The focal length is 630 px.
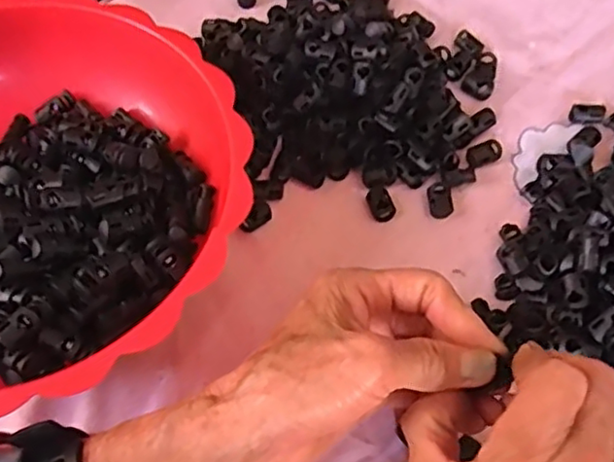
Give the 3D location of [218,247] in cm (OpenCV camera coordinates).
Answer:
(-4.2, 0.8, 29.4)

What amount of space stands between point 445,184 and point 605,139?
0.366ft

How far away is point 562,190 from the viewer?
393 millimetres

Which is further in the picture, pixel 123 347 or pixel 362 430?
pixel 362 430

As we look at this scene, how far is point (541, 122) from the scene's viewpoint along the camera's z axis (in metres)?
0.430

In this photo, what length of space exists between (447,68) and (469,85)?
0.063 feet

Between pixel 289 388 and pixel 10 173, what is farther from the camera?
pixel 10 173

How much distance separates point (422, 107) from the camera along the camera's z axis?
15.99 inches

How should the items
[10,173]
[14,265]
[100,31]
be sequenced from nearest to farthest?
[14,265] < [10,173] < [100,31]

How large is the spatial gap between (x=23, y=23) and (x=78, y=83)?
44 mm

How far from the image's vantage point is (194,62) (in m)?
0.359

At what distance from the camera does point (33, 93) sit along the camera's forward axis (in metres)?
0.390

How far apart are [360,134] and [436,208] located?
0.219ft

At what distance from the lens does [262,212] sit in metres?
0.374

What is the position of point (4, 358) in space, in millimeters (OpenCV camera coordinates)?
(-141, 59, 279)

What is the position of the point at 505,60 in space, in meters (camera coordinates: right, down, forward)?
(0.135, -0.115, 0.457)

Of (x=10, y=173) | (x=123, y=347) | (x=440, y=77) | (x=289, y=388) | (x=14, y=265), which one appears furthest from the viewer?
(x=440, y=77)

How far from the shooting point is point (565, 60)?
460 mm

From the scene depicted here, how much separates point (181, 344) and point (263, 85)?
0.166m

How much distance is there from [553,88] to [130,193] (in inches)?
11.54

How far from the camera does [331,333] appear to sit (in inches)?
9.81

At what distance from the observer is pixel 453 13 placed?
1.577 ft

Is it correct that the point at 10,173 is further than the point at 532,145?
No
